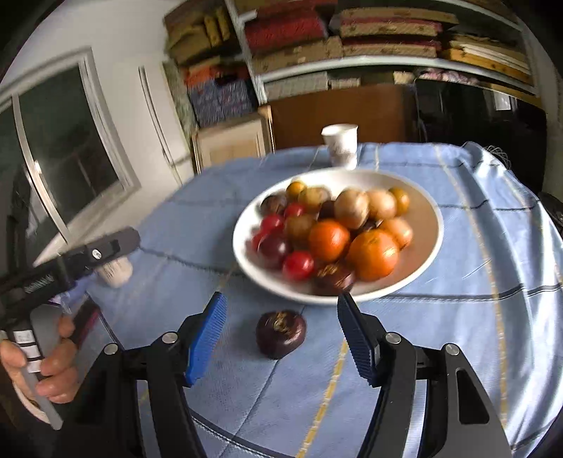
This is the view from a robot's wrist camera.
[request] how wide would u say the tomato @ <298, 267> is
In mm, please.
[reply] 30 millimetres, roughly.
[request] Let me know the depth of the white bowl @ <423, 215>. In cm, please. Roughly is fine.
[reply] Somewhere near 23 centimetres.
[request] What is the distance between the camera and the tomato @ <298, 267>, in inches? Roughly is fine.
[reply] It's about 8 inches away.
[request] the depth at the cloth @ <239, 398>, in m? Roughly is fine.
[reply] I'd estimate 0.15 metres.
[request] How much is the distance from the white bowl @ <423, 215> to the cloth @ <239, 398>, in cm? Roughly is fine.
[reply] Around 28 centimetres, point to point.
